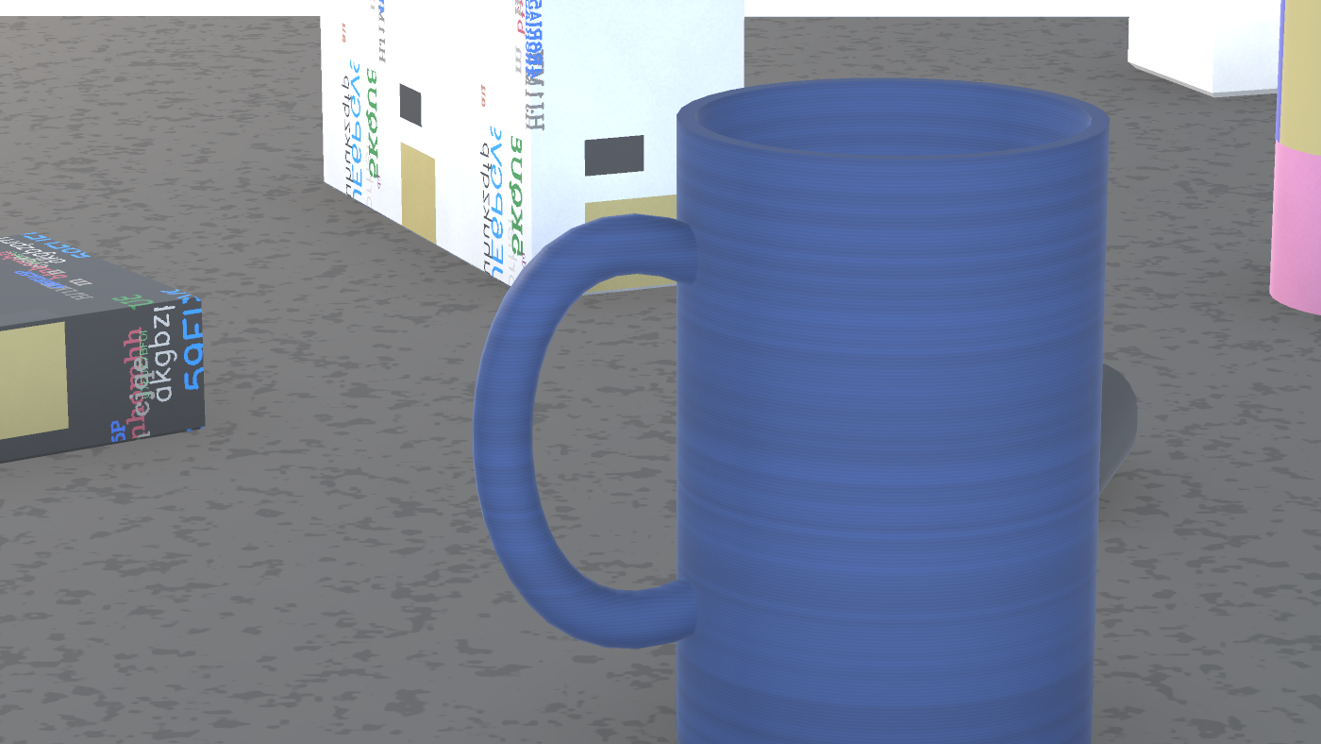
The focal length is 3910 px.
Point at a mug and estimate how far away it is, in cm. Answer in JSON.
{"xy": [851, 414], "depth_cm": 62.7}
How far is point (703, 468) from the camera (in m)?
0.647
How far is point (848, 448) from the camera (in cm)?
62.8
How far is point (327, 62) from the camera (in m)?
1.111
